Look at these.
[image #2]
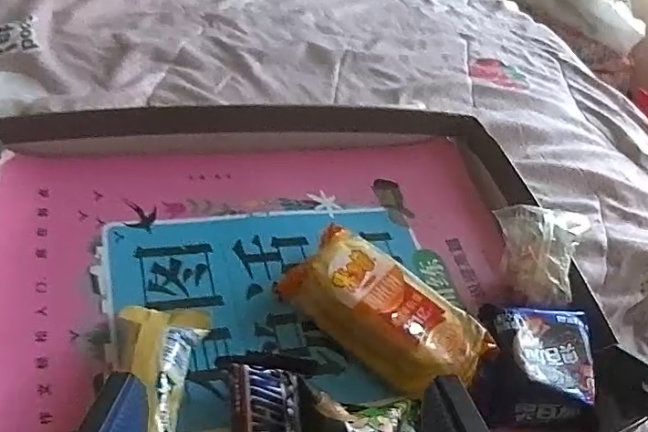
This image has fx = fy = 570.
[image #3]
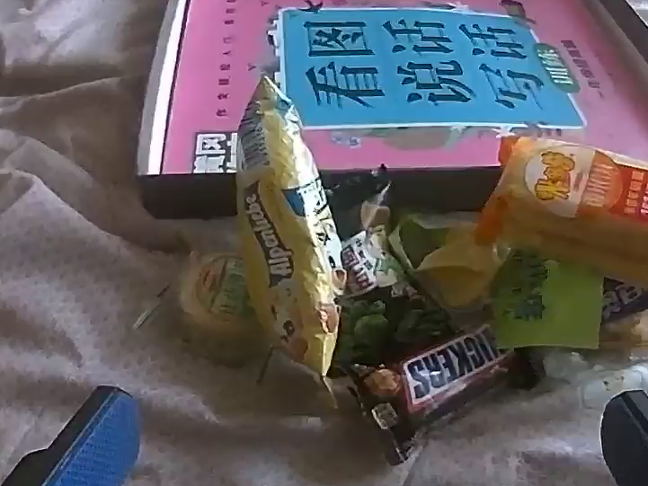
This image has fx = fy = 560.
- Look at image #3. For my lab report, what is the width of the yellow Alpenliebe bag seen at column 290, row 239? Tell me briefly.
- 1.3 in wide.
